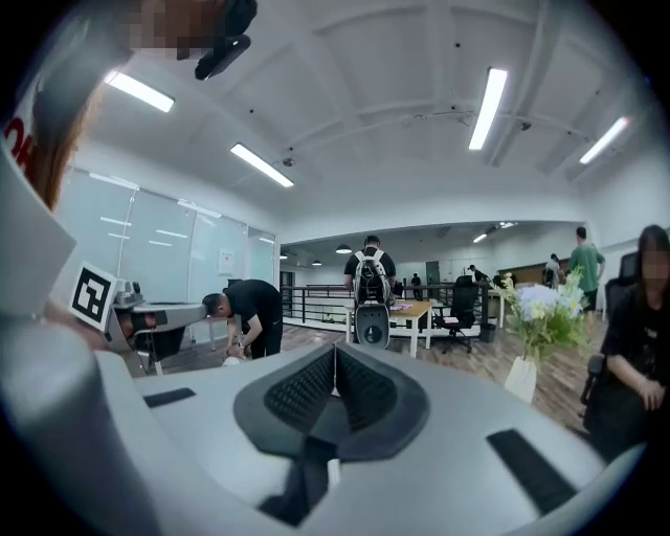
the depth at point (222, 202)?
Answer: Roughly 2600mm from the viewpoint.
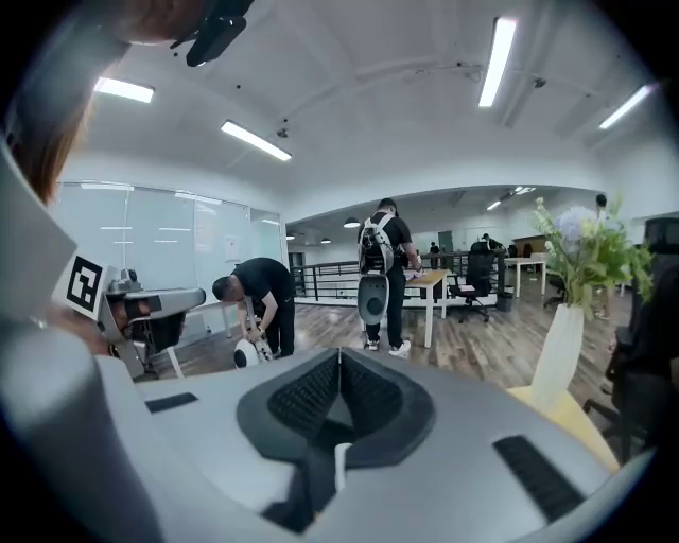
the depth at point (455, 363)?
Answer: Roughly 1154mm from the viewpoint.
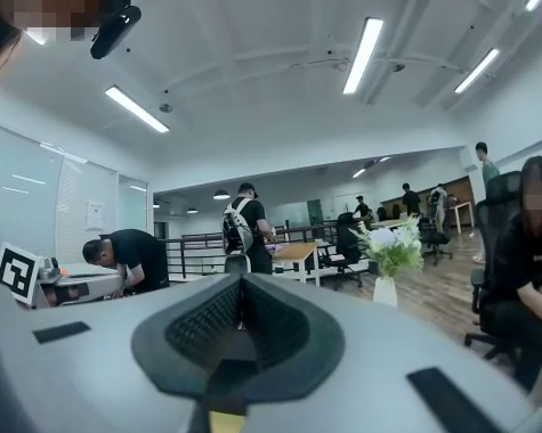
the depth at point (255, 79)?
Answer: Roughly 2427mm from the viewpoint.
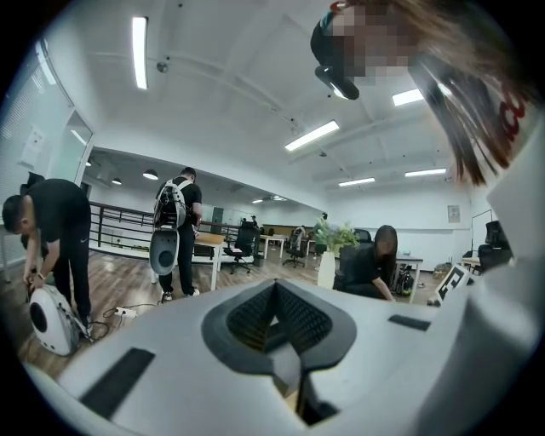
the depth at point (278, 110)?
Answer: Roughly 2355mm from the viewpoint.
